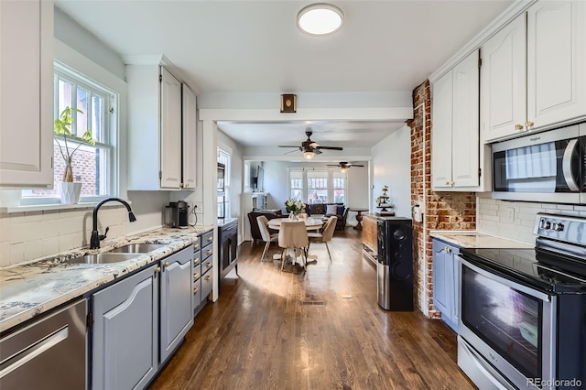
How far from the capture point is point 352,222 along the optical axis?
9680 mm

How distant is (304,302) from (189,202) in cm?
181

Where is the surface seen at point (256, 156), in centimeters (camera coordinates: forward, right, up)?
(675, -90, 97)

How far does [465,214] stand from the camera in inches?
110

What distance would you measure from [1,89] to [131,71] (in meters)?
1.52

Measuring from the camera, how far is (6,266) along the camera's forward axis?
4.67 feet

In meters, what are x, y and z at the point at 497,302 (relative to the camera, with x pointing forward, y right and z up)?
(1.62, 1.22, -0.64)

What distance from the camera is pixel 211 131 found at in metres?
3.23

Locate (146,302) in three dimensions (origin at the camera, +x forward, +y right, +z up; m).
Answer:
(1.65, -0.89, -0.65)

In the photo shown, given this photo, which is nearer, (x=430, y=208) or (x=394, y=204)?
(x=430, y=208)

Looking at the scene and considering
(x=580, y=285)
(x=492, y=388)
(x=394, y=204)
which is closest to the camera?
(x=580, y=285)

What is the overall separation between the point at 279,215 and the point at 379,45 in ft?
17.3

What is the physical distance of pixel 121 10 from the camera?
1767mm

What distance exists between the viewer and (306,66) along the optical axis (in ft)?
8.18

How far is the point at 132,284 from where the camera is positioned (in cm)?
150

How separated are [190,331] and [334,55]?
2.79 m

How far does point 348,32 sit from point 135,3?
141cm

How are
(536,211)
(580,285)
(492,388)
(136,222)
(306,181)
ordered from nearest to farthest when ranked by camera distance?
1. (580,285)
2. (492,388)
3. (536,211)
4. (136,222)
5. (306,181)

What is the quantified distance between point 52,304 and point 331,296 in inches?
114

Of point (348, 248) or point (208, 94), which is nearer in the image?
point (208, 94)

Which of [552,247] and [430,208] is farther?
[430,208]

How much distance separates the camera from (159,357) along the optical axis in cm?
183

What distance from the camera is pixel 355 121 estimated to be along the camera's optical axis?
320 centimetres
